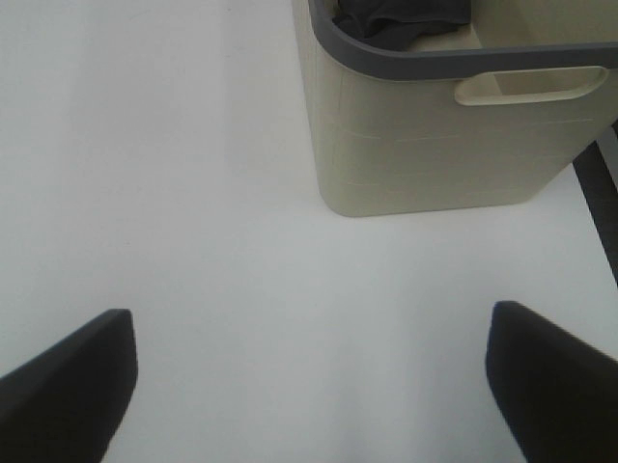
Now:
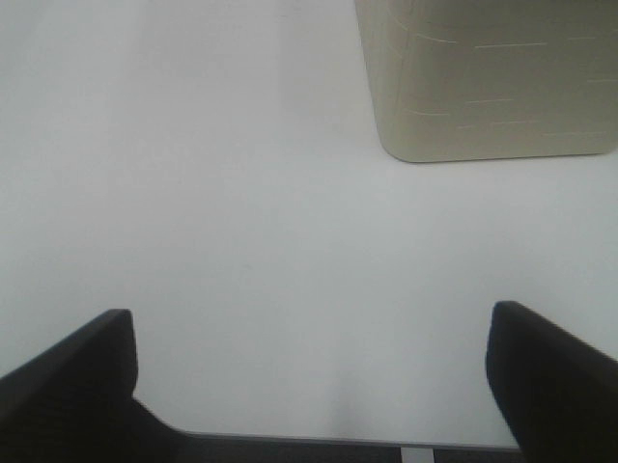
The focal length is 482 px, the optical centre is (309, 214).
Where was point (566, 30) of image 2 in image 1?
[476, 126]
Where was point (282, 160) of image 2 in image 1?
[229, 215]
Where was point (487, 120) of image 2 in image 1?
[414, 186]
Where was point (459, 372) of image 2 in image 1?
[389, 422]
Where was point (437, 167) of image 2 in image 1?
[374, 219]
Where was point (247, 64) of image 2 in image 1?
[192, 110]
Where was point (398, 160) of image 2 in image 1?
[338, 213]
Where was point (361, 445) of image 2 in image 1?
out of view
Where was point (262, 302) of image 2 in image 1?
[213, 364]
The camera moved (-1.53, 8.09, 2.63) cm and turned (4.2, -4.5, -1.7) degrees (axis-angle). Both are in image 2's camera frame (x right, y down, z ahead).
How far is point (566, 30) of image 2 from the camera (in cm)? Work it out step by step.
In image 1: (476, 126)
Lens distortion: small
Without the rotation = (476, 126) rotated by (-4.2, 4.5, 1.7) degrees = (520, 166)
Disparity in y = 166 - 30 = 136 px
Pixels from centre = 166 - 214 = -48 px
Depth = (focal length * move down - pixels from centre * move ahead) / disparity = (482 * 8.09 - (-48) * 2.63) / 136 = (3899.38 - (-126.24)) / 136 = 4025.62 / 136 = 29.6 cm
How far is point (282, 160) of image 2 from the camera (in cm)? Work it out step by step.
In image 1: (229, 215)
Lens distortion: small
Without the rotation = (229, 215) rotated by (-4.2, 4.5, 1.7) degrees = (267, 248)
Disparity in y = 248 - 160 = 88 px
Pixels from centre = 248 - 214 = 34 px
Depth = (focal length * move down - pixels from centre * move ahead) / disparity = (482 * 8.09 - 34 * 2.63) / 88 = (3899.38 - 89.42) / 88 = 3809.96 / 88 = 43.3 cm
